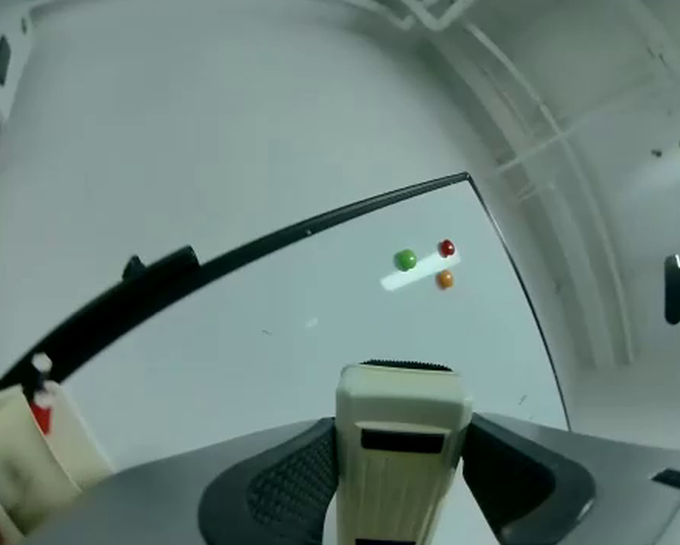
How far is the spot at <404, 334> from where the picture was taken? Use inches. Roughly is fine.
11 inches.
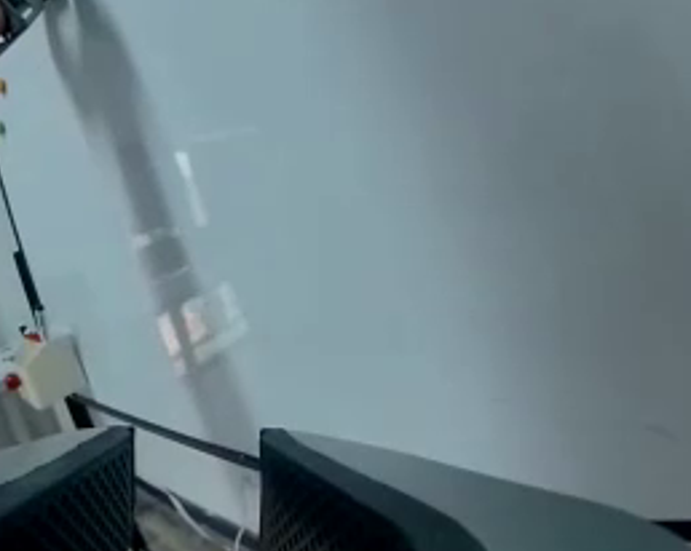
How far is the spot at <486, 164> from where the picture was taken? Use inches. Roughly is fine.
9 inches.
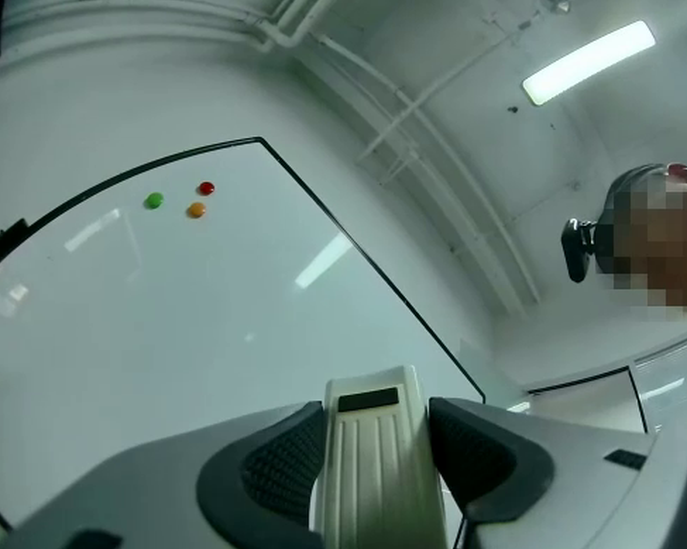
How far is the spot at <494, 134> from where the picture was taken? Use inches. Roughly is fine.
58 inches.
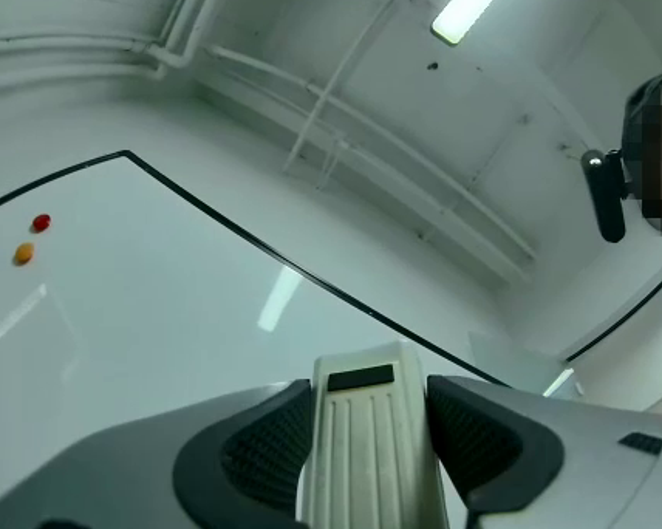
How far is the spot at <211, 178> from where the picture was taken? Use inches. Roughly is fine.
50 inches.
